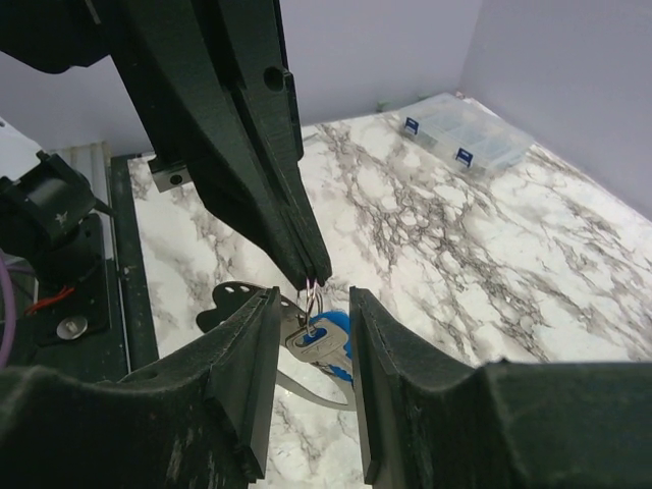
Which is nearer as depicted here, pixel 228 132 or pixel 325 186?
pixel 228 132

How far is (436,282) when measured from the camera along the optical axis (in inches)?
19.62

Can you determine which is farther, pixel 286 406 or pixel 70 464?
pixel 286 406

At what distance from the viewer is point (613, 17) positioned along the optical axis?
58.3 centimetres

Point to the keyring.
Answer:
(310,296)

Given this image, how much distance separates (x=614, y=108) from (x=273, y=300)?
71.1 centimetres

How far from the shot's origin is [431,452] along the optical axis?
0.046 m

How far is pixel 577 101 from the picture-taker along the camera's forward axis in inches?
26.36

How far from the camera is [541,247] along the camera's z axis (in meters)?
0.551

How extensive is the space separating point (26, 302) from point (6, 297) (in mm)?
143

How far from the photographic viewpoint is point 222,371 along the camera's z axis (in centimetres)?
7.7

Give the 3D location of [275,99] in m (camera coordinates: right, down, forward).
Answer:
(-0.021, -0.058, 0.157)

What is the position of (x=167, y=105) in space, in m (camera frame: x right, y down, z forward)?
(-0.063, -0.055, 0.154)

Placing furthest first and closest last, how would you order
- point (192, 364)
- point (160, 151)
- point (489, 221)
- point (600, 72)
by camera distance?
1. point (600, 72)
2. point (489, 221)
3. point (160, 151)
4. point (192, 364)

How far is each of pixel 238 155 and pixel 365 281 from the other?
1.178 feet

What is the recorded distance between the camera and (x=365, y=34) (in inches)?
28.84

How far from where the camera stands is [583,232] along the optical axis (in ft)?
1.890

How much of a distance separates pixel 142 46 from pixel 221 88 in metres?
0.029
